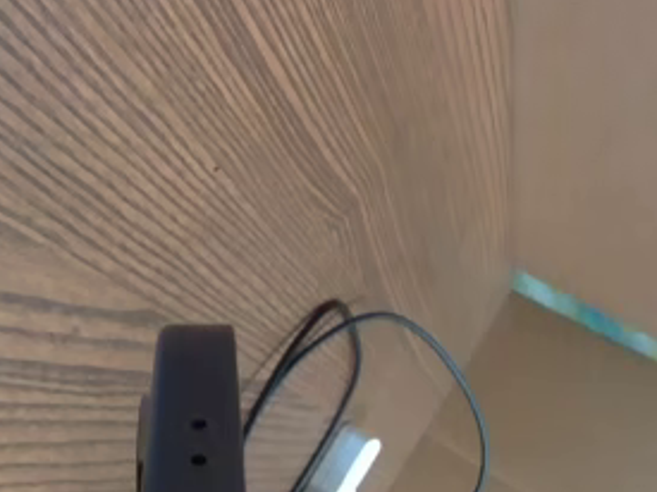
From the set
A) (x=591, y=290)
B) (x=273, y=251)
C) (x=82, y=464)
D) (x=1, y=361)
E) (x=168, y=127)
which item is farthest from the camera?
(x=591, y=290)

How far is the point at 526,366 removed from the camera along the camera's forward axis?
98.8cm

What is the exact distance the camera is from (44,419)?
0.25 meters

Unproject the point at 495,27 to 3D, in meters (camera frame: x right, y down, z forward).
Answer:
(0.092, -0.123, 0.472)

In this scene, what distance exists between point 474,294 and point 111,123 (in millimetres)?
638

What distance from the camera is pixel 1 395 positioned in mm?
222

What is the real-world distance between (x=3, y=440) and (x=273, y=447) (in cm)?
26.5

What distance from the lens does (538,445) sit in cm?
95.4

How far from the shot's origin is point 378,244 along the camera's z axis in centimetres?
47.2

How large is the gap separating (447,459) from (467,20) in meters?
0.67

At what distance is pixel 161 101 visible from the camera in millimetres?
231

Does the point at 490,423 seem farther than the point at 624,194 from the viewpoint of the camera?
Yes

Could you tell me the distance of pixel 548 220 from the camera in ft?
2.48

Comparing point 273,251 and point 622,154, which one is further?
point 622,154

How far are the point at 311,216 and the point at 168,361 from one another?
0.27m

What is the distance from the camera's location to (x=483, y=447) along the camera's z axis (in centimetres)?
96.8

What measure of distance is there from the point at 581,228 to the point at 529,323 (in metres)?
0.29

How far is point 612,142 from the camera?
0.57m

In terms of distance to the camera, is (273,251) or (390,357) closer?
(273,251)

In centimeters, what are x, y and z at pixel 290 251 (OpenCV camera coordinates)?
(-1.9, 0.3, 36.3)

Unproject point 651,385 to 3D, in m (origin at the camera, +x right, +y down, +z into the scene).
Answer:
(0.366, 0.164, 0.951)

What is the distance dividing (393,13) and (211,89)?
4.85 inches

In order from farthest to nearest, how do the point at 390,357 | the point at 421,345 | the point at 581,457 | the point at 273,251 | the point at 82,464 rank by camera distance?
the point at 581,457, the point at 421,345, the point at 390,357, the point at 273,251, the point at 82,464
